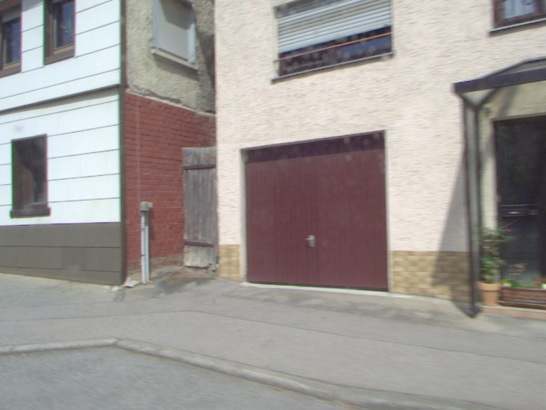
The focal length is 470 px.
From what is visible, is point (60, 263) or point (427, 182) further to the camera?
point (60, 263)

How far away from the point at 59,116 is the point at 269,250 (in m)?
4.09

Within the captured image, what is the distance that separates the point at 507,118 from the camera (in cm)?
524

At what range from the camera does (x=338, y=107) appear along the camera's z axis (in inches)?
256

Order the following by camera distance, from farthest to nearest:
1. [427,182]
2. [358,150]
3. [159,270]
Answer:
1. [159,270]
2. [358,150]
3. [427,182]

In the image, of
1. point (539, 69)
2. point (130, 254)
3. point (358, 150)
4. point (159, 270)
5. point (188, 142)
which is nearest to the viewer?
point (539, 69)

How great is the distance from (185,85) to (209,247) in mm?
2814

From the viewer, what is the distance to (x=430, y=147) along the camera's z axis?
18.9 ft

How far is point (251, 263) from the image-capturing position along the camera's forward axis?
7.52 metres

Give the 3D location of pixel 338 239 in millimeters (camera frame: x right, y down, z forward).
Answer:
(929, 472, 6626)

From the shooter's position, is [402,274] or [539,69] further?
[402,274]

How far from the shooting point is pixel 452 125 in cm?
559

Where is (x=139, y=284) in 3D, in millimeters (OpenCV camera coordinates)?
(-1991, 1153, 7308)

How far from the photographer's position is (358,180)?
6.42 metres

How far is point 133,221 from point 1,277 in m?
2.66

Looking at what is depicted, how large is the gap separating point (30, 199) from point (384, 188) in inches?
252

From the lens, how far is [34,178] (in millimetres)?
8869

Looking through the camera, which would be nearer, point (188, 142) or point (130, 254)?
point (130, 254)

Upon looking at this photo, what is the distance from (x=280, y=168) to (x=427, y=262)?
2.63 metres

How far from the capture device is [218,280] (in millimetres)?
7570

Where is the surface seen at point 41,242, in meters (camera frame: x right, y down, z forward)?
(-3.87, 0.60, 8.25)

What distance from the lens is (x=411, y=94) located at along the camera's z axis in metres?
5.90

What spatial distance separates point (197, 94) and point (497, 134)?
5.36 meters
